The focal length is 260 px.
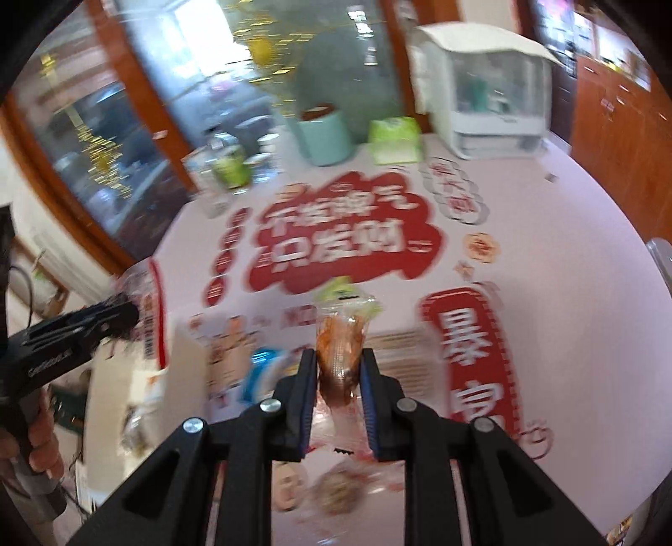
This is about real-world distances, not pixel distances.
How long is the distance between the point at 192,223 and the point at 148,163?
1.266 meters

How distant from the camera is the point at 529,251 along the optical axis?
28.5 cm

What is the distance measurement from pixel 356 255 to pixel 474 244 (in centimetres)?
17.1

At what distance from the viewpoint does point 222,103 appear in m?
0.476

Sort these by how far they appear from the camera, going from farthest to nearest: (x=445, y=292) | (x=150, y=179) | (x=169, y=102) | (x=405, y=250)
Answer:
1. (x=150, y=179)
2. (x=169, y=102)
3. (x=405, y=250)
4. (x=445, y=292)

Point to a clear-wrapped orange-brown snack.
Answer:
(337, 356)

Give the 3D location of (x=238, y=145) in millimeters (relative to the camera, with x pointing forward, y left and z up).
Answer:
(522, 240, 349)

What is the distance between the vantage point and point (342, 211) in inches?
16.88

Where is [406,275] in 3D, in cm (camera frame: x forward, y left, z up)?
(32.2, -8.9, 1.7)

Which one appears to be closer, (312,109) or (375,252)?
(375,252)

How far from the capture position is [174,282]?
18.18 inches

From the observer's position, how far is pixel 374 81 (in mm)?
460

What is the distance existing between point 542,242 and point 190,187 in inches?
33.96

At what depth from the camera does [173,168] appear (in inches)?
22.98

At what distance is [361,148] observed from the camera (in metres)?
0.552

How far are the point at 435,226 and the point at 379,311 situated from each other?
162 millimetres

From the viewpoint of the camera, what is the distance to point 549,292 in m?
0.245

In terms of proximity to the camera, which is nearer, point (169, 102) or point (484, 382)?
point (484, 382)
